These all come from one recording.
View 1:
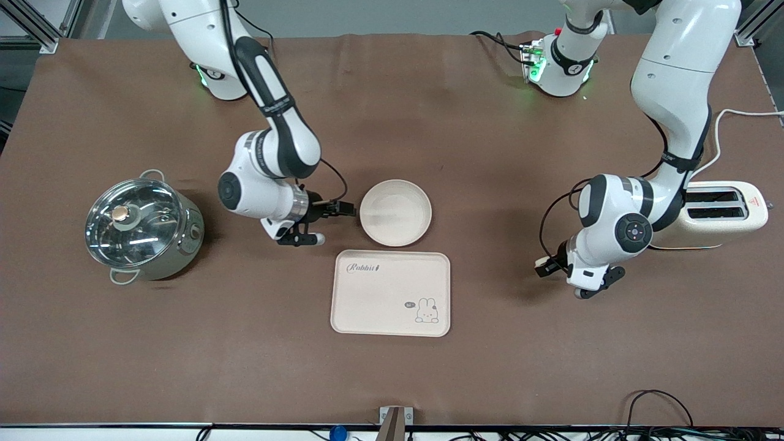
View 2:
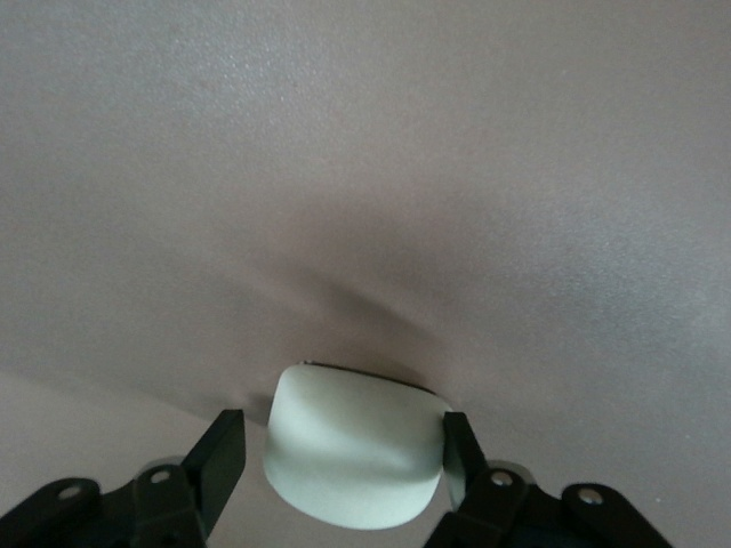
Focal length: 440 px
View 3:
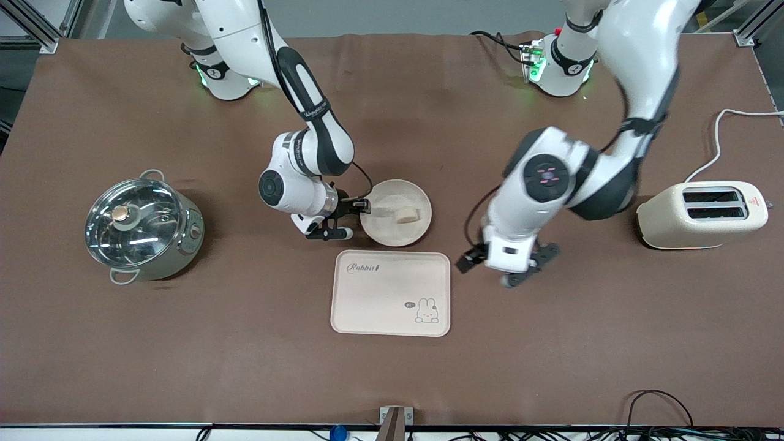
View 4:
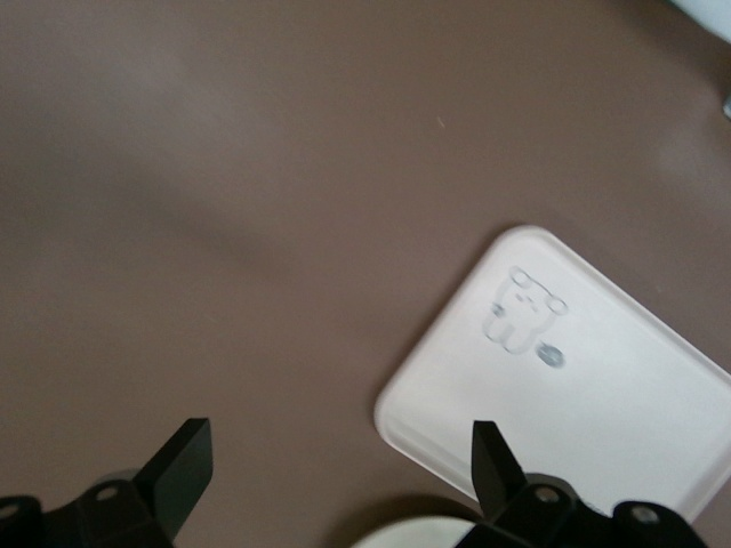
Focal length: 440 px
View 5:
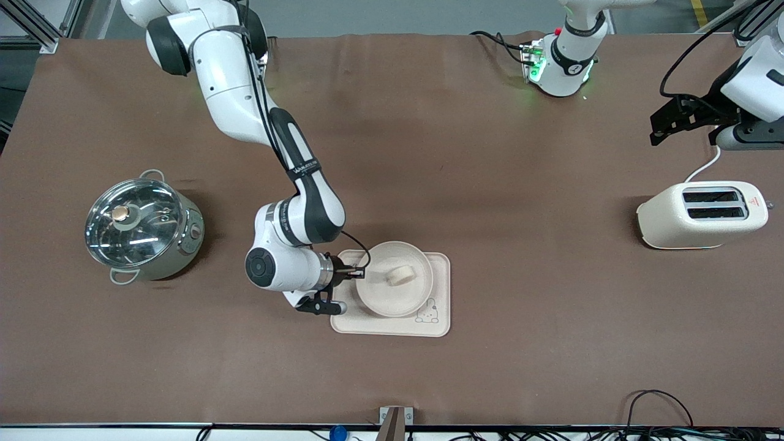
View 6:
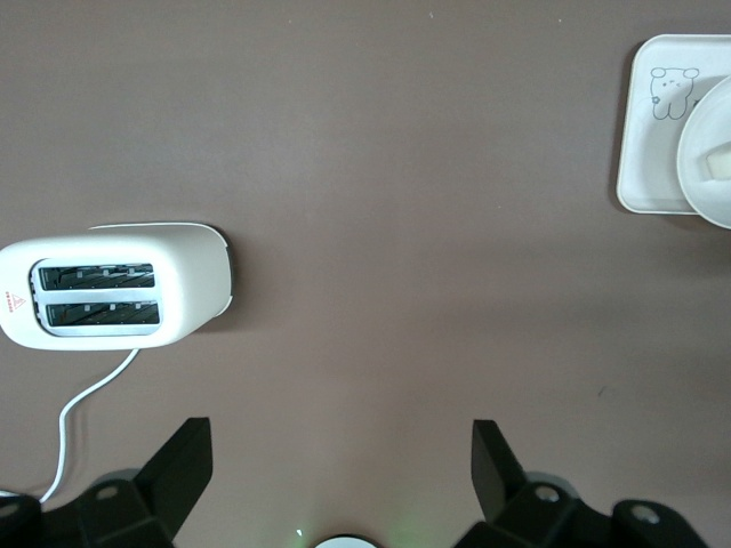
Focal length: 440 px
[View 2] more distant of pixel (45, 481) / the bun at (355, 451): pixel (45, 481)
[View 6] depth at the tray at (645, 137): 576 millimetres
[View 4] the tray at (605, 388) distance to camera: 386 millimetres
